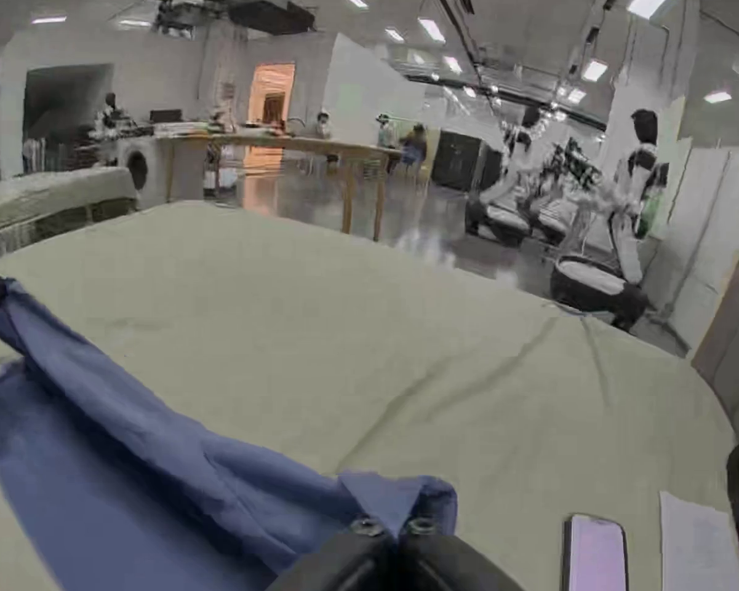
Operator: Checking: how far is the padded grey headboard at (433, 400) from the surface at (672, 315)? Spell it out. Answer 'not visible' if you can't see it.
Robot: not visible
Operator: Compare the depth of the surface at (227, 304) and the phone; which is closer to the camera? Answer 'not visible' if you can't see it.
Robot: the phone
